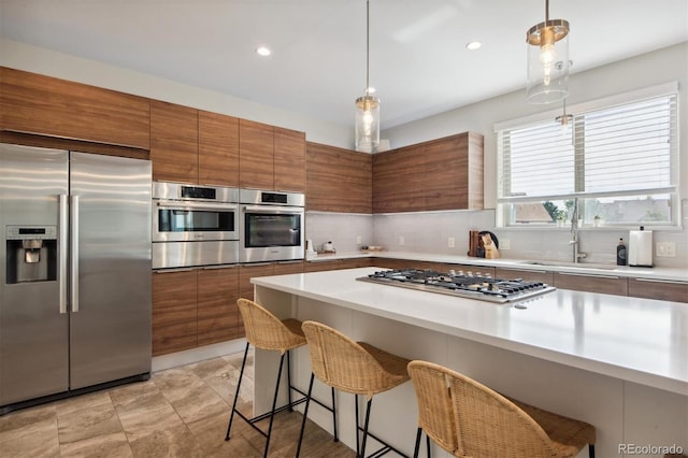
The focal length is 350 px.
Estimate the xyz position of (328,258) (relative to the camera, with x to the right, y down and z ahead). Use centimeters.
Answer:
(-18, 33, 396)

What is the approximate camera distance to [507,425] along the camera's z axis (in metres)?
0.91

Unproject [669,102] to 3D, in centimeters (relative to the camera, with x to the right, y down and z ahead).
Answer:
(262, -102, 282)

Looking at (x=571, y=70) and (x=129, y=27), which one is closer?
(x=129, y=27)

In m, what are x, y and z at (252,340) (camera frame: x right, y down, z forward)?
(-0.51, 0.62, 1.95)

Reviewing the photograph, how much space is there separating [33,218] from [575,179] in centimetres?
442

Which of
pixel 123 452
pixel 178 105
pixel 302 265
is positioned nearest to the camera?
pixel 123 452

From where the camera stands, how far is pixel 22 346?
2.34m

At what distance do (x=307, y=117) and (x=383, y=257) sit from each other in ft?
6.74

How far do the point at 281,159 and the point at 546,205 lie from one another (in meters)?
2.77

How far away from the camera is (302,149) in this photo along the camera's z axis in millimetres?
3908

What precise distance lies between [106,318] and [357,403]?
2057mm

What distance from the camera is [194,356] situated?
3.21 meters

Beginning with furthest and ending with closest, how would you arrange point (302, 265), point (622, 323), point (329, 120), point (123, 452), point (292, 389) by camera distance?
point (329, 120) → point (302, 265) → point (292, 389) → point (123, 452) → point (622, 323)

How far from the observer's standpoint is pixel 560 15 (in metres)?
2.35

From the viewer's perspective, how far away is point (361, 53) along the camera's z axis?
2.89 m

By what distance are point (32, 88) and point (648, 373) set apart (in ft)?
11.6

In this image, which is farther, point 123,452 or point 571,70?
point 571,70

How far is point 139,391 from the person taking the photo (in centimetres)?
264

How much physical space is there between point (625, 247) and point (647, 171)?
2.18 feet

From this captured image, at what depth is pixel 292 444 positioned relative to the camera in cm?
199

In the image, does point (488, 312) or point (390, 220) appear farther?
point (390, 220)

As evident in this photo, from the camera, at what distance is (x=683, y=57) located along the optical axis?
2721 millimetres
